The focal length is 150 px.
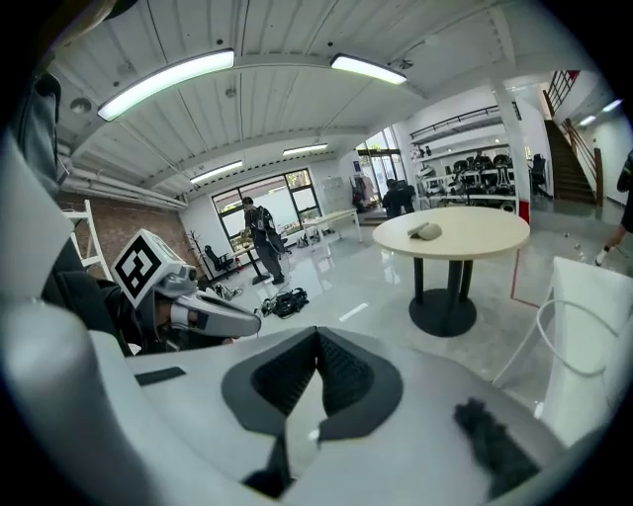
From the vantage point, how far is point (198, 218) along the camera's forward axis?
12.850ft

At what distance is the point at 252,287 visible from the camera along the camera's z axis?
9.260ft

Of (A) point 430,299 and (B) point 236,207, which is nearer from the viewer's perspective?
(A) point 430,299

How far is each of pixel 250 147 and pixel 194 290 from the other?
347.4 centimetres

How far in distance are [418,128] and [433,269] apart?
25.107 feet

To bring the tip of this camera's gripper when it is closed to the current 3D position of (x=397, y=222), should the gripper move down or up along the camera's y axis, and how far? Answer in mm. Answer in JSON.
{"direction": "up", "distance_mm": 294}

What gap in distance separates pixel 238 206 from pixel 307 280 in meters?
3.851

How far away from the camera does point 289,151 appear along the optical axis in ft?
10.099

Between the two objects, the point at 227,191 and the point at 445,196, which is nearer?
the point at 445,196

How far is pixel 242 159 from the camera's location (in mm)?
3314

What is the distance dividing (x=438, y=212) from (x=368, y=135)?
4137 millimetres

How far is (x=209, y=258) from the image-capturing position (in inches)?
159.11

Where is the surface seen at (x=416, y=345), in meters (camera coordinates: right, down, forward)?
(0.688, 0.651, 0.840)

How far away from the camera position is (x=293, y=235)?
4.851 m

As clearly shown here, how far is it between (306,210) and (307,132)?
9.421 feet

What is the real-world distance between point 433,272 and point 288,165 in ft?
16.939

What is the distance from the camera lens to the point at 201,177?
8.098 feet

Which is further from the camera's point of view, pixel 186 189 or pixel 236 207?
pixel 236 207

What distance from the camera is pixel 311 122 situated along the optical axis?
2.583 meters

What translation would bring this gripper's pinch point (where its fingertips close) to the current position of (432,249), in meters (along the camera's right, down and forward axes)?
(0.479, -0.069, 0.425)

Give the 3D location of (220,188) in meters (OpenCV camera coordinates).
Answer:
(-3.204, -2.105, 4.062)

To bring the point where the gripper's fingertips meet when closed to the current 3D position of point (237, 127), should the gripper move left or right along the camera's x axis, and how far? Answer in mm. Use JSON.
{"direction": "left", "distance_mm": 1437}

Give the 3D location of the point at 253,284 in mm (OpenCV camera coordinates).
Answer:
(-1381, 651, 2951)

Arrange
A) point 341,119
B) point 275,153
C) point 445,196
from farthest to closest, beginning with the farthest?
point 275,153 → point 341,119 → point 445,196

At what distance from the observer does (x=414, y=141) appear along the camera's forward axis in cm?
230.3

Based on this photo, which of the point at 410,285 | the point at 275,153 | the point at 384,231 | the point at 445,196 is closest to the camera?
the point at 384,231

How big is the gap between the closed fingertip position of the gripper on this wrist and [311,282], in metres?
2.235
